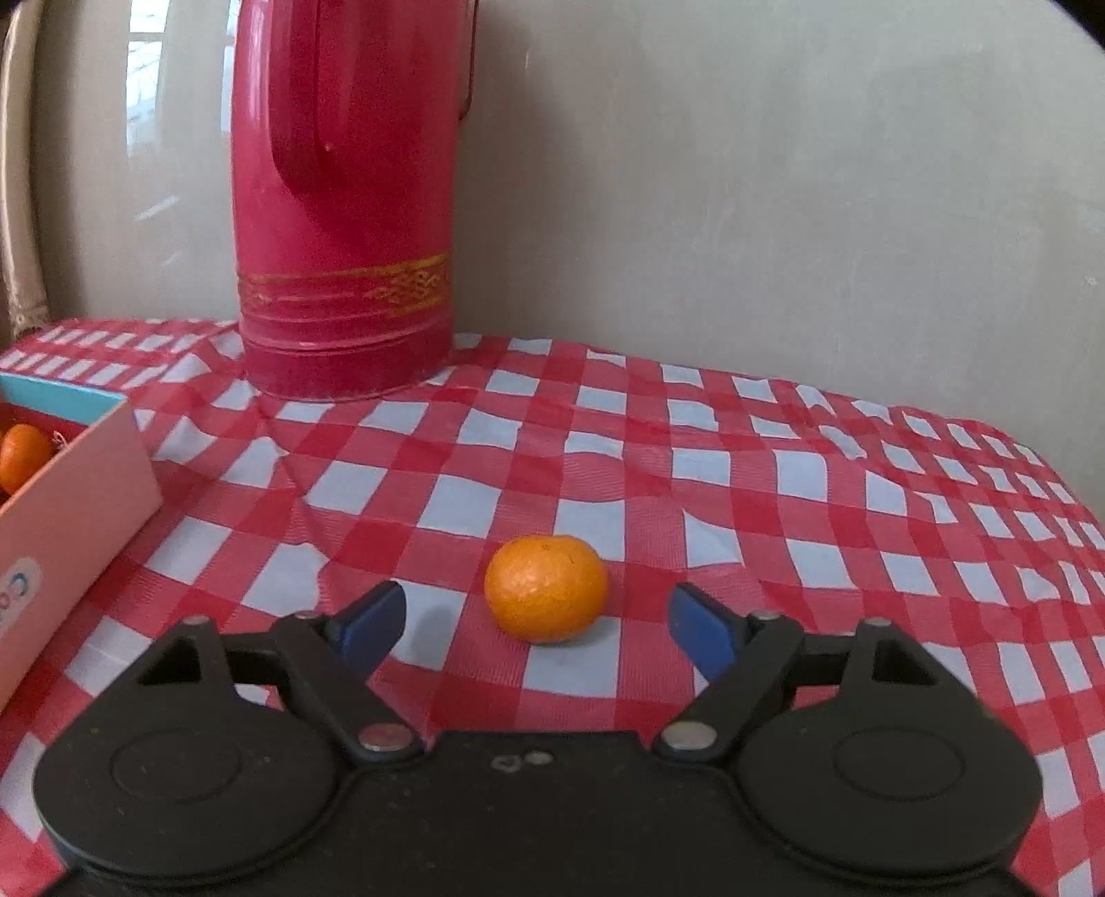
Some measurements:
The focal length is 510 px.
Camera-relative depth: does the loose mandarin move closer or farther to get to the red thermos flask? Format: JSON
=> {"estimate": "farther"}
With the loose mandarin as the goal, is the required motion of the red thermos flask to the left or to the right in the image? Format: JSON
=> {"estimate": "right"}
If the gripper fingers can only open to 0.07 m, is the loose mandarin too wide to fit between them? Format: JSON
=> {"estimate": false}
